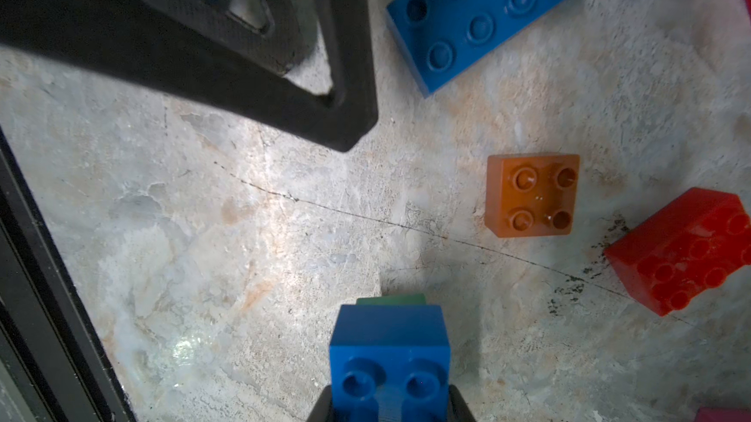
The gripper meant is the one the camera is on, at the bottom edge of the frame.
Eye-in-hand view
How far are the tips of the gripper jaws from the blue brick at pixel (451,19) in centimeters?
Approximately 12.5 centimeters.
In the picture from the camera on the wrist, what's the up/down difference between the orange brick at pixel (531,184) and the gripper's direction line in centimeters?
Up: 5.3 centimeters.
tcp to the orange brick at pixel (531,184) along the approach axis, how far
I need it in centimeters.
Approximately 5.0 centimeters.
so is the orange brick at pixel (531,184) left of the tool tip or what
No.
